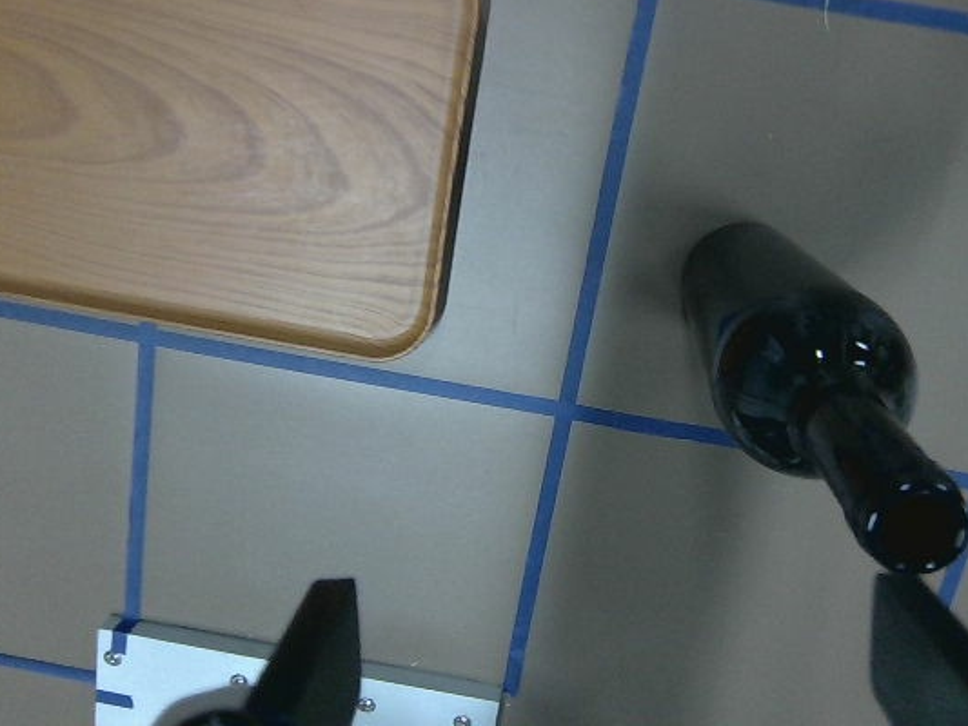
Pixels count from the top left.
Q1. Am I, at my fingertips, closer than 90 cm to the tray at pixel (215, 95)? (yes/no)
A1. yes

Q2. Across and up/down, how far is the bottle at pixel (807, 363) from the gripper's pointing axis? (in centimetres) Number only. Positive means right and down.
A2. 7.7, -2.0

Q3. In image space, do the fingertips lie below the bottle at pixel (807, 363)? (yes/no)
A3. yes

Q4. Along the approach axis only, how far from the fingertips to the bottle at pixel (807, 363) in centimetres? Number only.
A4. 12.7

